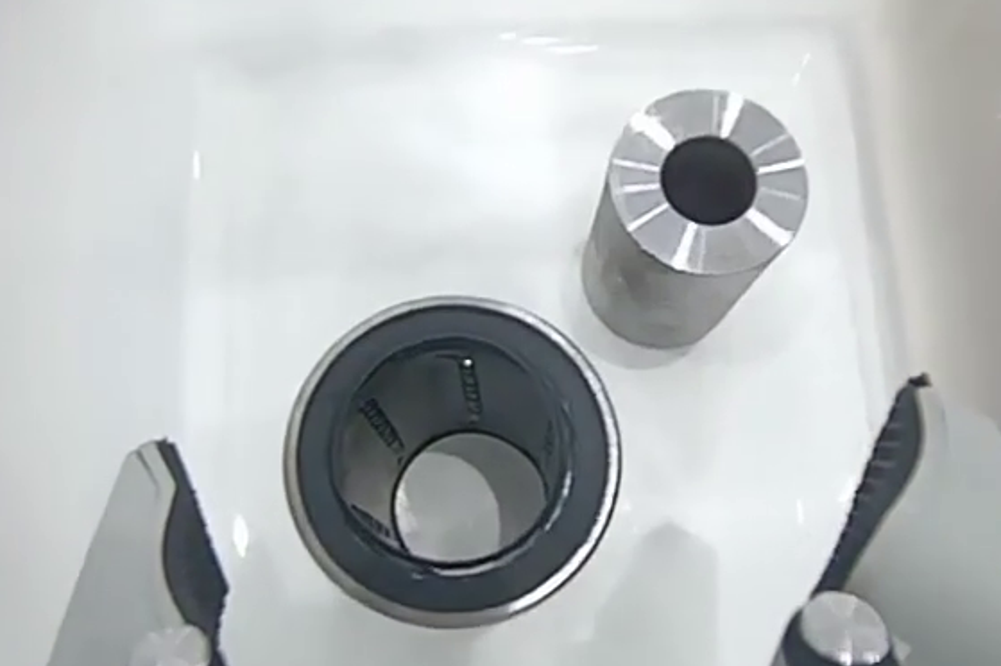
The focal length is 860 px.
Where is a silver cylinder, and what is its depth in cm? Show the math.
Position in the image: (704, 183)
Edge pixels: (612, 150), (754, 279)
Apparent size = √((754 - 612)² + (279 - 150)²) = 192 px
Actual size ≈ 3.6 cm
Distance from the camera = focal length × actual size / apparent size = 860 × 3.6 / 192 = 16.1 cm
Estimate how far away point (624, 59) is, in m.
0.22
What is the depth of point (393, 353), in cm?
13.2
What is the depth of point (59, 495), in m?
0.16
